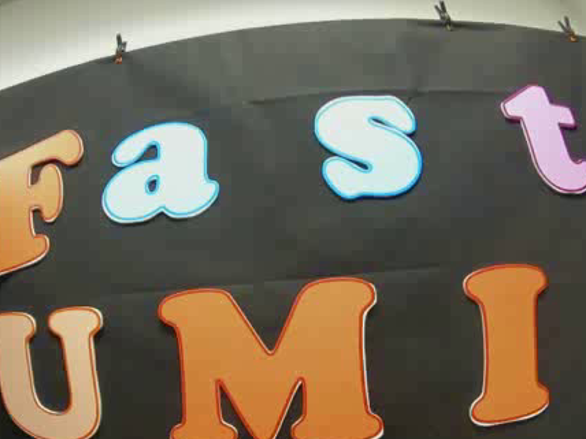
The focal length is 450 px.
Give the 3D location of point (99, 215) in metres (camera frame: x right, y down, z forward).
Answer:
(-0.401, -0.021, 0.852)

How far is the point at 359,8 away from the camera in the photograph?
1477 millimetres

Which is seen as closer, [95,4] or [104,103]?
[104,103]

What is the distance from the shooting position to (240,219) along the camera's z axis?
79.6 centimetres

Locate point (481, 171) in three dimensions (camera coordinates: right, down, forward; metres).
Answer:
(0.351, -0.113, 0.764)

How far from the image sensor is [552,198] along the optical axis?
715 millimetres

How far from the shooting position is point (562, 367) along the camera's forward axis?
59.2 cm

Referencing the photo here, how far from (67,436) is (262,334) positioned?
493 millimetres

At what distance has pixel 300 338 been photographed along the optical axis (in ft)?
2.25

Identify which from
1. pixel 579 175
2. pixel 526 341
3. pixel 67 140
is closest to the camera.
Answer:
pixel 526 341

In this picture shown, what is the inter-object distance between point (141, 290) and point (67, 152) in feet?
1.45

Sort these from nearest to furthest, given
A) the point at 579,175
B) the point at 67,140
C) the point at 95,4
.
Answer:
the point at 579,175 → the point at 67,140 → the point at 95,4

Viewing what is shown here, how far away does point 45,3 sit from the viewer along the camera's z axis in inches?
51.95

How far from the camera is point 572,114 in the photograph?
79.1 centimetres

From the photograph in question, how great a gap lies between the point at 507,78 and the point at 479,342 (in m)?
0.65

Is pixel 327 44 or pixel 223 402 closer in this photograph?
pixel 223 402

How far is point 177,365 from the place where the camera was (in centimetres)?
70.8

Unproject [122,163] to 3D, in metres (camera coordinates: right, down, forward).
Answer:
(-0.357, -0.147, 0.882)

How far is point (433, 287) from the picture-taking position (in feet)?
2.27

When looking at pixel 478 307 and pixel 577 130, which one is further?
pixel 577 130

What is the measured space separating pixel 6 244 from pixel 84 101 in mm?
447

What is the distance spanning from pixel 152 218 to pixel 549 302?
0.75 meters

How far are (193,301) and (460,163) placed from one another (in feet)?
1.87
